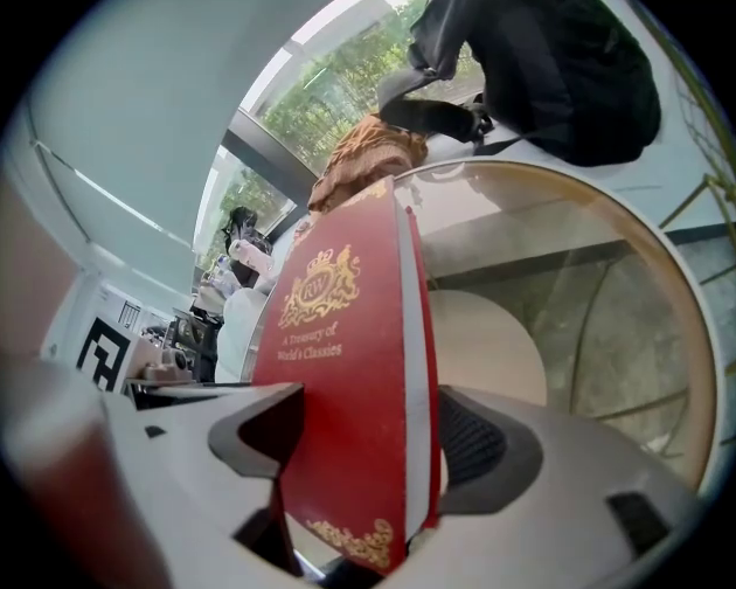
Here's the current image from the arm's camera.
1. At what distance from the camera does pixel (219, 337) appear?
Around 84.5 cm.
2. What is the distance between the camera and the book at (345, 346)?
It's 10.8 cm away.
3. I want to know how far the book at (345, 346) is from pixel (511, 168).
It's about 23.3 cm.
